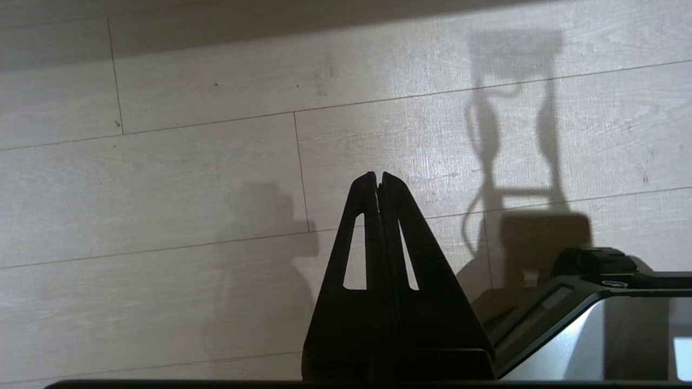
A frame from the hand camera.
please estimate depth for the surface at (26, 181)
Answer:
58.4 centimeters
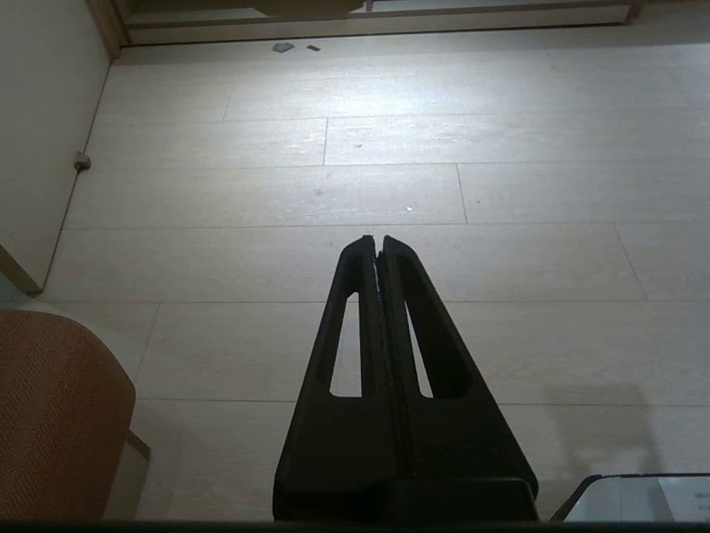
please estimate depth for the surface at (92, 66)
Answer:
134.8 centimeters
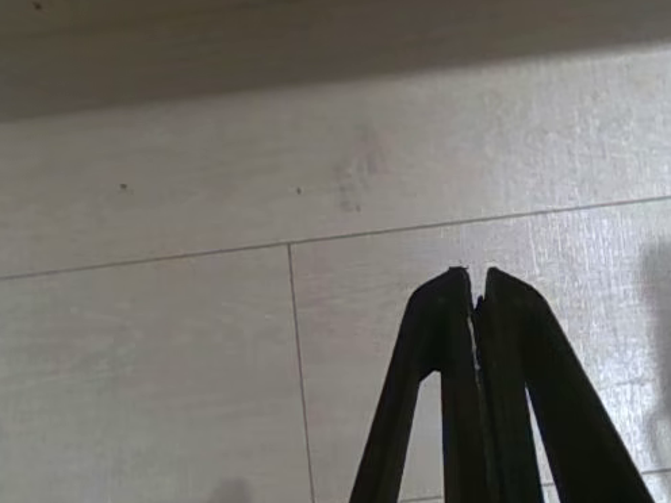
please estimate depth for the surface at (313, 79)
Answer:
69.5 centimeters
